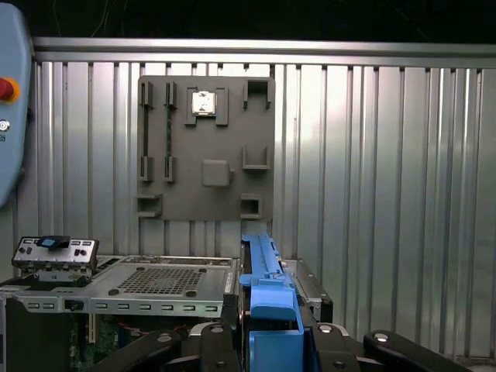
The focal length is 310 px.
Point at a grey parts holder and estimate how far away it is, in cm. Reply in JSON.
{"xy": [205, 127], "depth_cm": 46.4}
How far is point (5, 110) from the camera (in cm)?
43.6
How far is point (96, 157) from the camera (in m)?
0.475
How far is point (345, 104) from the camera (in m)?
0.472
